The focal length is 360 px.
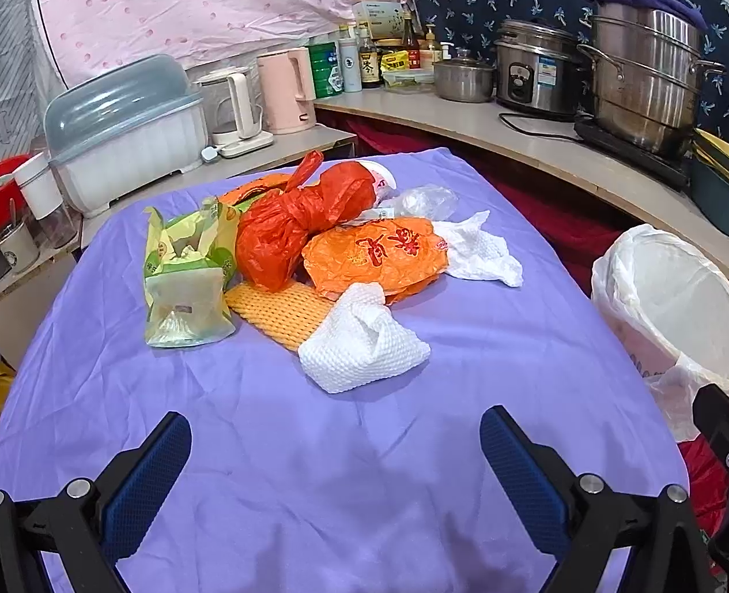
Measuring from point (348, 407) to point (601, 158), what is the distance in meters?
0.69

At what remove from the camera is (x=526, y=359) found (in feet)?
0.92

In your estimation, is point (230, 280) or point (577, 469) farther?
point (230, 280)

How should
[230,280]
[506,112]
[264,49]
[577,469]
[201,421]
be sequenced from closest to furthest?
[577,469] < [201,421] < [230,280] < [506,112] < [264,49]

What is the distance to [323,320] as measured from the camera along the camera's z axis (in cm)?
29.9

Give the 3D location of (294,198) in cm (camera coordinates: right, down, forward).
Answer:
(-6.5, -9.4, 32.6)

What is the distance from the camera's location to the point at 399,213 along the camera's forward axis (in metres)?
0.39

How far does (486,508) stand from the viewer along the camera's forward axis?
19.2 cm

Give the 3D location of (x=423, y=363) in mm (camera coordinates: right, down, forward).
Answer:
(48, 54, 282)

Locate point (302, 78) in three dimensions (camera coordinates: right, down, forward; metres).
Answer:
(-0.149, -0.569, 0.787)

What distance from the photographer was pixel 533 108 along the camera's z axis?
752 millimetres

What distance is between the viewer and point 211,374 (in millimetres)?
276

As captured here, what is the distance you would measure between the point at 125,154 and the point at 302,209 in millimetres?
588

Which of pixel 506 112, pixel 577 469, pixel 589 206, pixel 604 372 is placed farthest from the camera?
pixel 506 112

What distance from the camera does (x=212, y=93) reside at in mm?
727

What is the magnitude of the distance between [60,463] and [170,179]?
0.71 m

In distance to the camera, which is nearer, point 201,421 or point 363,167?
point 201,421

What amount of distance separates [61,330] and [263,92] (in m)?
0.81

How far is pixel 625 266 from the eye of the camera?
1.020 feet

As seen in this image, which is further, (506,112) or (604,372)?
(506,112)

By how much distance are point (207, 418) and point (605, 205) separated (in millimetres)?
703

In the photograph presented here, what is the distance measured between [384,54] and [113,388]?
1.23m

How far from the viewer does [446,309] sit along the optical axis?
0.33 meters
